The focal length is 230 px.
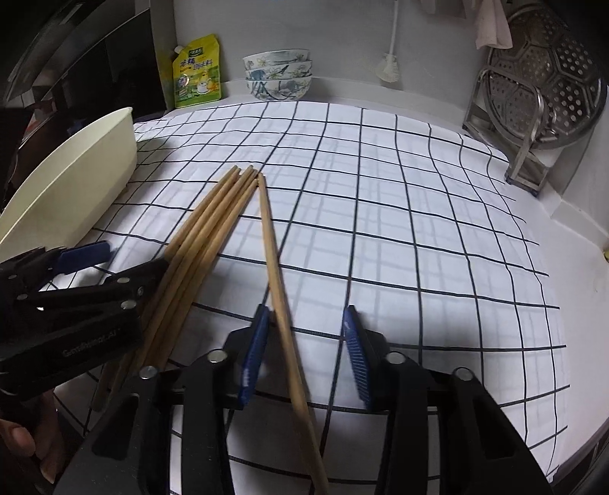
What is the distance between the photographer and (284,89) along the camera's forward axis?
0.303 metres

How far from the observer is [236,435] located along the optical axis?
0.088 m

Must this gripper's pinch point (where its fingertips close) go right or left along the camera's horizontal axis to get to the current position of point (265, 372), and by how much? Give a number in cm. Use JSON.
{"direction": "left", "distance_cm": 2.2}

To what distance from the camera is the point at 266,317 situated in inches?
4.42

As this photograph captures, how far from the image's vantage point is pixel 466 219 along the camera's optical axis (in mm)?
180

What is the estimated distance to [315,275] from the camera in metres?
0.145

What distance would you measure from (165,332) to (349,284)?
116 millimetres

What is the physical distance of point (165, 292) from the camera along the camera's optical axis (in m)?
0.129

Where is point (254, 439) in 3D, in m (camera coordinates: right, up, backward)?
(-0.025, -0.087, -0.087)

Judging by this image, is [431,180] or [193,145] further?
[193,145]

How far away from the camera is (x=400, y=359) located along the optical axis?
75 mm

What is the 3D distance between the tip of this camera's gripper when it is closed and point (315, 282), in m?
0.027

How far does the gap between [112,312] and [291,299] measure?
97 mm

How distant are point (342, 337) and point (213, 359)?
7.2 cm

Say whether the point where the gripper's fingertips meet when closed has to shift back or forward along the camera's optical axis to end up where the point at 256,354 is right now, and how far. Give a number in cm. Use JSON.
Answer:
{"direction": "back", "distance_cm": 4.2}

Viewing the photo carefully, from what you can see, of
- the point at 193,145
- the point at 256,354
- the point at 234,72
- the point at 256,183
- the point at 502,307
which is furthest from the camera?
the point at 234,72

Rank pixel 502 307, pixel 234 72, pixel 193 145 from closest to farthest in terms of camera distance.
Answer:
pixel 502 307, pixel 193 145, pixel 234 72

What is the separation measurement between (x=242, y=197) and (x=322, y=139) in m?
0.137

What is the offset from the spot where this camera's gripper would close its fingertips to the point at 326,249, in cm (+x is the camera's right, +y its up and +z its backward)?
(1.3, 4.4, -2.9)

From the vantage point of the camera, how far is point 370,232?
0.550 feet

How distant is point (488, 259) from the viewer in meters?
0.152

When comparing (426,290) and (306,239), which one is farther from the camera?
(306,239)

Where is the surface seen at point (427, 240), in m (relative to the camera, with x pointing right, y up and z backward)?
(0.094, 0.015, -0.164)

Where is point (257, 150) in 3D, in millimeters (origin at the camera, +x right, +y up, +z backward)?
(-54, 123, -240)

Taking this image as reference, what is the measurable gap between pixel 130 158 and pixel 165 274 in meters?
0.184

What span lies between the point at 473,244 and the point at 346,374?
152 mm

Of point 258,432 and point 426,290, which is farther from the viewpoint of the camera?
point 426,290
